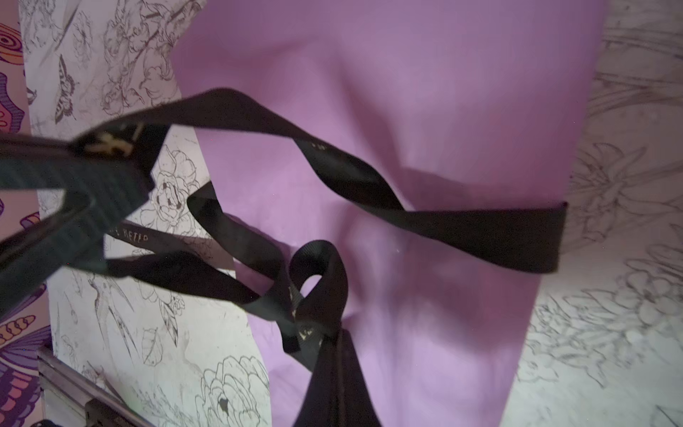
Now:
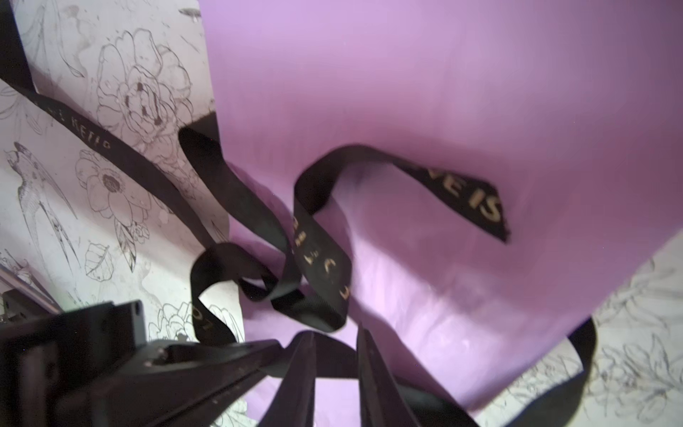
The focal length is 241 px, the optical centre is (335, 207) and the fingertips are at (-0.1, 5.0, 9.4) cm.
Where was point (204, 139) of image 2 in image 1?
[206, 202]
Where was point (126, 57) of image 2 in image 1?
[155, 169]
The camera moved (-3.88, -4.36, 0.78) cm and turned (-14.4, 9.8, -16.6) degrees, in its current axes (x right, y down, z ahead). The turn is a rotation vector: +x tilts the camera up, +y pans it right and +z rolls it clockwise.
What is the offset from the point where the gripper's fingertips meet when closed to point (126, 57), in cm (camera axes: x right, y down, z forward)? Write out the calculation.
Match in image 1: (155, 169)
Lens distortion: small, but non-square pixels can throw off triangulation
Depth ≈ 19.0 cm
Right of the camera ≈ -16.5 cm
Down from the camera ≈ -11.1 cm
Offset = (right, down, depth) - fingertips = (-16.5, -11.1, 19.0) - (-0.1, 5.0, 9.4) = (-16.4, -16.1, 9.6) cm
Is that point where the fingertips would close? no
